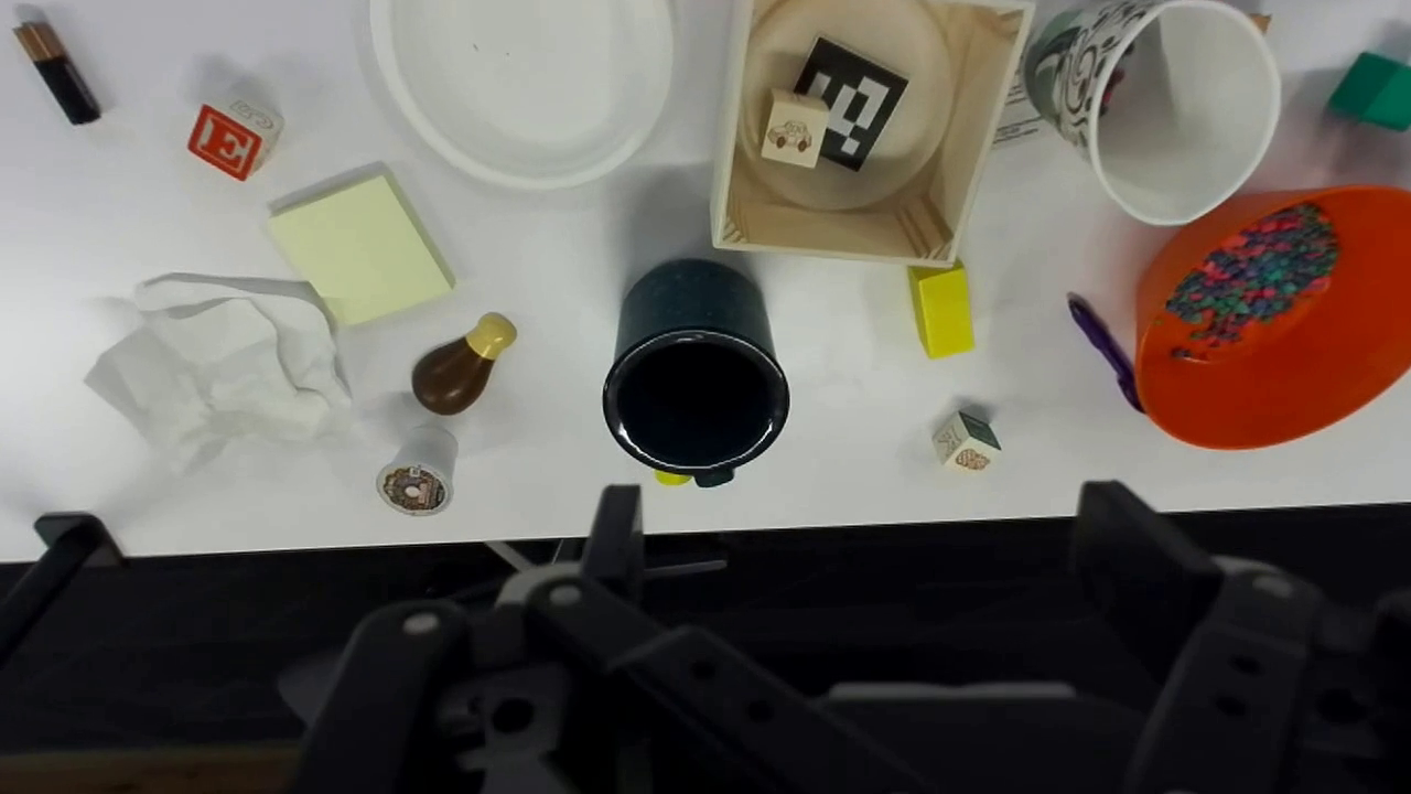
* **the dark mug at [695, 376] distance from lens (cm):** 50.1
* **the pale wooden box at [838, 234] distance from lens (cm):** 45.2
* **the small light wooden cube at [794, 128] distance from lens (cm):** 41.6
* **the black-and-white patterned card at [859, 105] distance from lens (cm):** 43.5
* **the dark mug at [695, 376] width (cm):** 9.8
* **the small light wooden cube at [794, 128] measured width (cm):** 3.0
